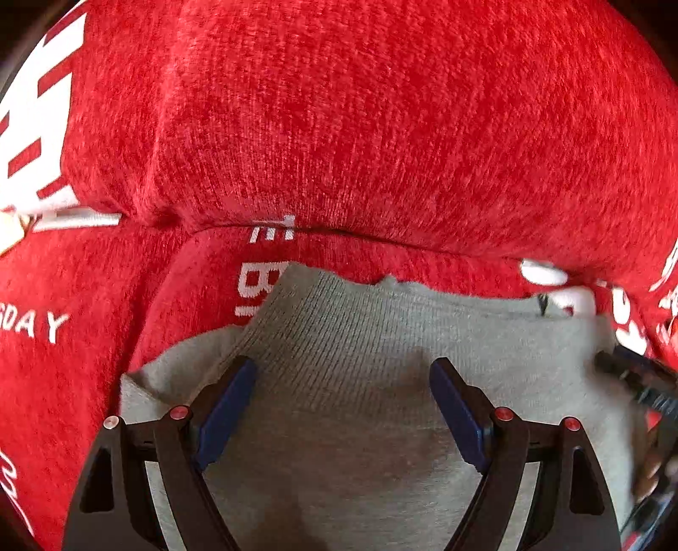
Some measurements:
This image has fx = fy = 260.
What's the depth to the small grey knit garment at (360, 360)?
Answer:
4.7 inches.
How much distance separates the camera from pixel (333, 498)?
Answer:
3.2 inches.
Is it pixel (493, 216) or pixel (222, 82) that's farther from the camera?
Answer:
Pixel (493, 216).
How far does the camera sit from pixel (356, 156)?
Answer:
4.4 inches.
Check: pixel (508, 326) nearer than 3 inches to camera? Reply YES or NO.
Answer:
NO.
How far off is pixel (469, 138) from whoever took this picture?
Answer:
3.8 inches.
